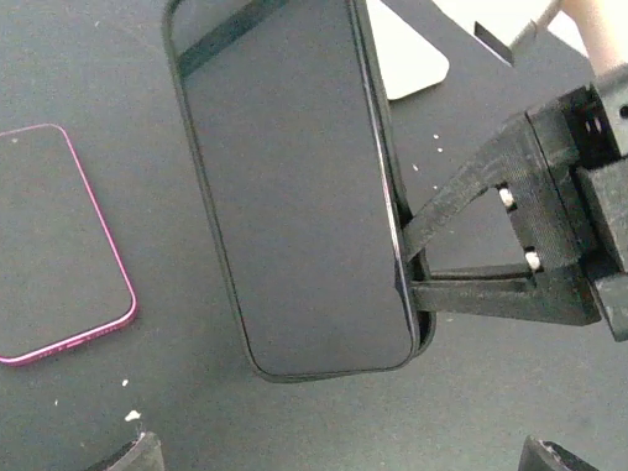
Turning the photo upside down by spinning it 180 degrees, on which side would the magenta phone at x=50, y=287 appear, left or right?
right

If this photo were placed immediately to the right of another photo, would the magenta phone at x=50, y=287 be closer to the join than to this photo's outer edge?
yes

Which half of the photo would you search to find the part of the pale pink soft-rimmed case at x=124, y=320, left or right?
left

